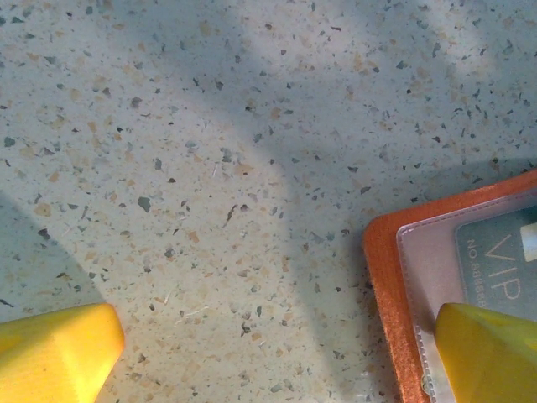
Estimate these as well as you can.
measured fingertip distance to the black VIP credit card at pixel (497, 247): 7.4 cm
